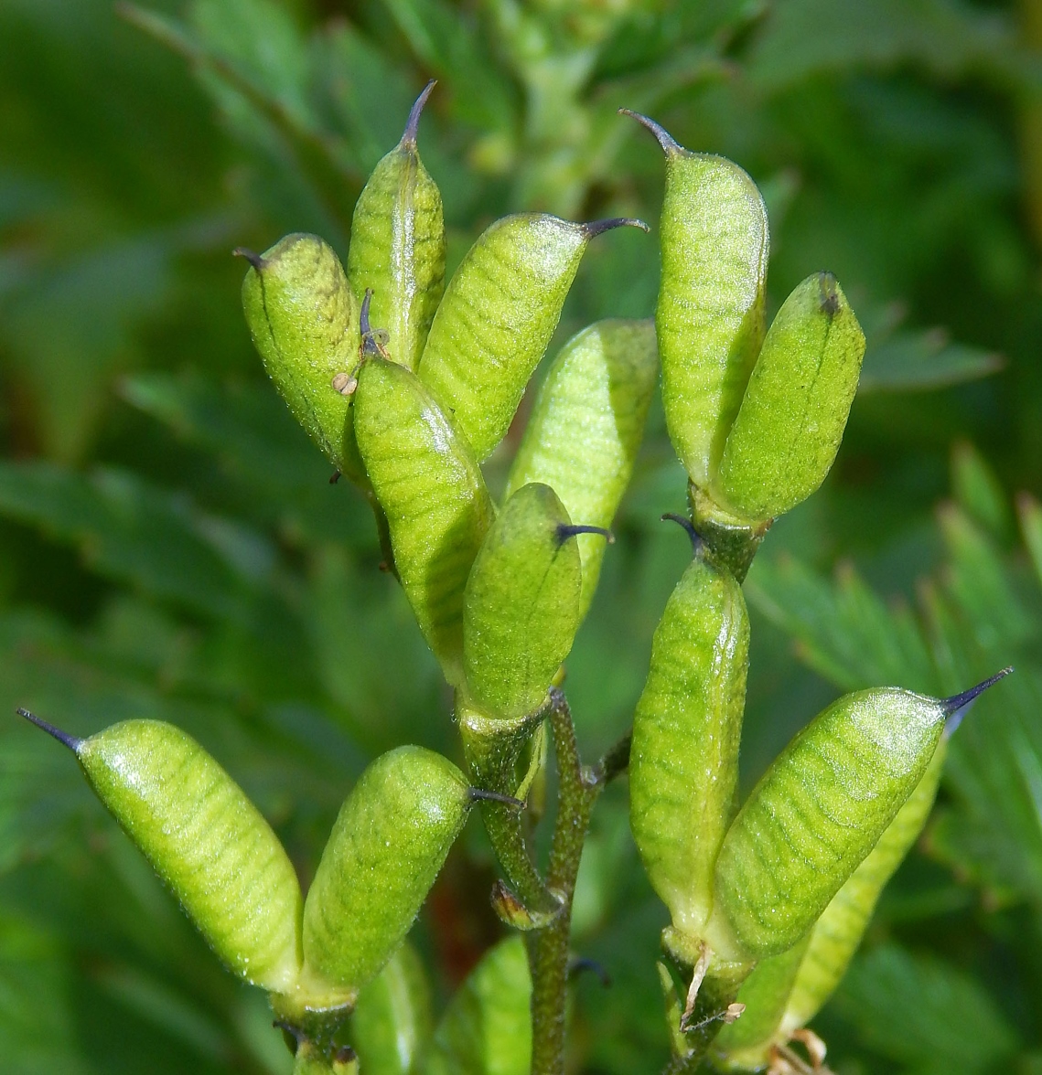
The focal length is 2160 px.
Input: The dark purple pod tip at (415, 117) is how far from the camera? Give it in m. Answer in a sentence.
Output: Along the camera's viewing axis, the dark purple pod tip at (415, 117) is 0.083 metres out.
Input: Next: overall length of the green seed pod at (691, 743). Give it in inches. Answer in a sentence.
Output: Based on the photo, the length of the green seed pod at (691, 743) is estimated at 0.6 inches.
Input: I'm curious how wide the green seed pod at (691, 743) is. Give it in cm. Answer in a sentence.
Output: The physical width of the green seed pod at (691, 743) comes out to 0.4 centimetres.
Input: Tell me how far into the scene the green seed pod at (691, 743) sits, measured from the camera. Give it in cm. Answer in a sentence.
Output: The green seed pod at (691, 743) sits 8.0 centimetres from the camera.
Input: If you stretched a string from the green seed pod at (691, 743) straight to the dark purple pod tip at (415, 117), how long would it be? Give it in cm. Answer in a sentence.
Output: The green seed pod at (691, 743) and the dark purple pod tip at (415, 117) are 2.6 centimetres apart.
